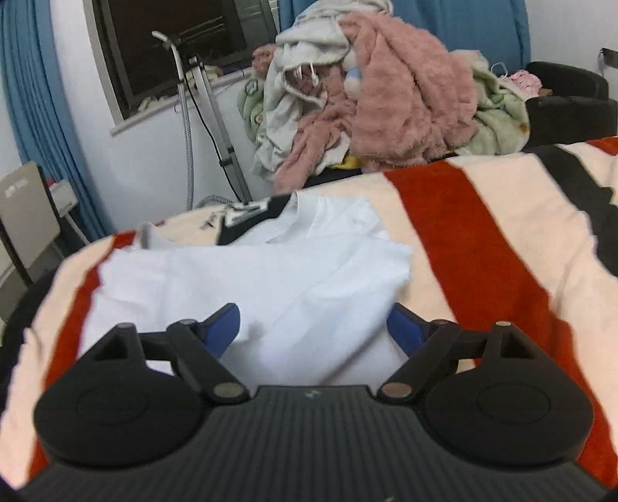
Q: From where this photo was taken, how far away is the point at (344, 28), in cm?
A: 68.6
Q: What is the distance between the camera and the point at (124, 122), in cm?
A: 116.5
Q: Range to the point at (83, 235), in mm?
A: 1200
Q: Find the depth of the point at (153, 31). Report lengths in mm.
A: 1021
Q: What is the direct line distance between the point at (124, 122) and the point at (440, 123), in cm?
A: 144.6
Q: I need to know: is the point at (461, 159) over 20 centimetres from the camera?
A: Yes
